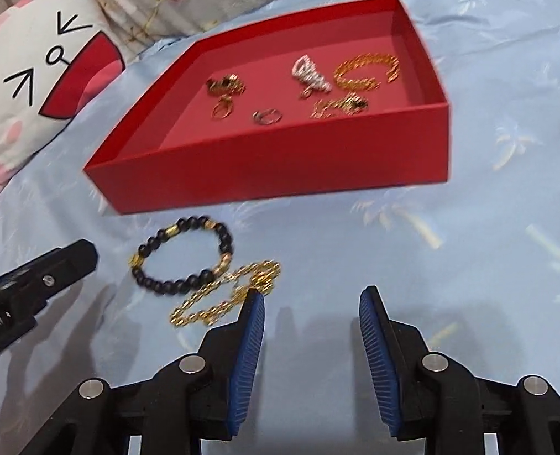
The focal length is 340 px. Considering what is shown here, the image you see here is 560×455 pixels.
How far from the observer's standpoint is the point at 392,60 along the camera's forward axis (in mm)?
266

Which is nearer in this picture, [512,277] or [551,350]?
[551,350]

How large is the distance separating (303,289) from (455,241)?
0.076m

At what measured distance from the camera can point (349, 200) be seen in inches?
7.38

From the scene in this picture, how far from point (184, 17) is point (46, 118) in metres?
0.308

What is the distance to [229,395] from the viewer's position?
2.86 inches

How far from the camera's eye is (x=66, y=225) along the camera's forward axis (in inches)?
10.93

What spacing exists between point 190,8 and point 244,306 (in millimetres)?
604

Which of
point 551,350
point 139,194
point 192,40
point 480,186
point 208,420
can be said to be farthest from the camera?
point 192,40

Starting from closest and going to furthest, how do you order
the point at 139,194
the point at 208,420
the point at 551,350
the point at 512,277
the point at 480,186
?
1. the point at 208,420
2. the point at 551,350
3. the point at 512,277
4. the point at 480,186
5. the point at 139,194

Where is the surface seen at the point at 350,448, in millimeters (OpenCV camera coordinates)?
(24, 83, 106)

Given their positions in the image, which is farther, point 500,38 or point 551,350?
point 500,38

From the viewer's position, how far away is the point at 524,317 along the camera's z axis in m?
0.112

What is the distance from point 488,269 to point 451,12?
324 millimetres

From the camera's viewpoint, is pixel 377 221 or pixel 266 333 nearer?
pixel 266 333

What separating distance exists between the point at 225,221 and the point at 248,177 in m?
0.032

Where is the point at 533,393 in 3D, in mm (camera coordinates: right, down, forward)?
(58, 40, 57)

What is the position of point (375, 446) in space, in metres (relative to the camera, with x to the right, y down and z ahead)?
(0.033, 0.081, 0.104)

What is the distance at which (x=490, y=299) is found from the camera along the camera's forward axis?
12.3cm

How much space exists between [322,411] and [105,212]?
23.6cm

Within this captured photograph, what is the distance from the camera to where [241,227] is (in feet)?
0.656

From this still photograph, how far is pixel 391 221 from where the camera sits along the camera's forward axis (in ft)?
0.552

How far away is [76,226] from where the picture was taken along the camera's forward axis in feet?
0.882
